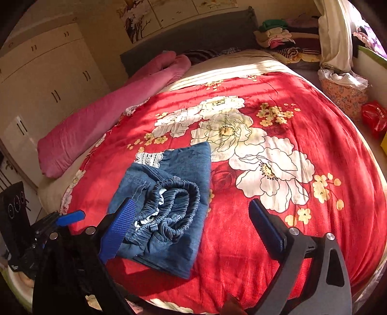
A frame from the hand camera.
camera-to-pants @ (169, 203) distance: 18.6cm
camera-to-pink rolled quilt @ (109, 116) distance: 70.2cm
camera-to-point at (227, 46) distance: 144.3cm
